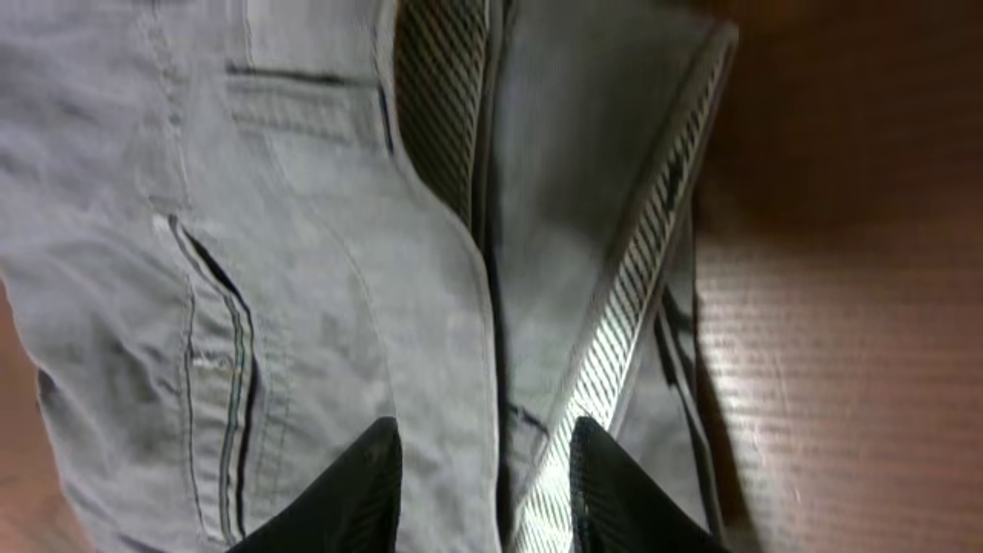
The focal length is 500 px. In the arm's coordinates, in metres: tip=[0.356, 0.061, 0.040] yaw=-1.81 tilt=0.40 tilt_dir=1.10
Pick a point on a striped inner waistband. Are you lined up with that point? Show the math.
Striped inner waistband: at (616, 354)
Where the gripper would land: (544, 364)
Error right in the picture ≈ 0.017 m
Error up in the picture ≈ 0.005 m
Picture right, in the arm's axes = (cos(yaw), sin(yaw)) = (cos(-1.81), sin(-1.81)) = (-0.237, -0.972)
Picture up, in the arm's axes = (-sin(yaw), cos(yaw)) = (0.972, -0.237)
Move = error right × picture right + error up × picture up = 0.017 × (-0.237, -0.972) + 0.005 × (0.972, -0.237) = (0.001, -0.018) m
Target = tip + move = (0.356, 0.061) + (0.001, -0.018) = (0.357, 0.043) m
Length of the move = √(0.001² + (-0.018)²) = 0.018 m
Lined up (within 0.02 m)? 0.018 < 0.02, so yes
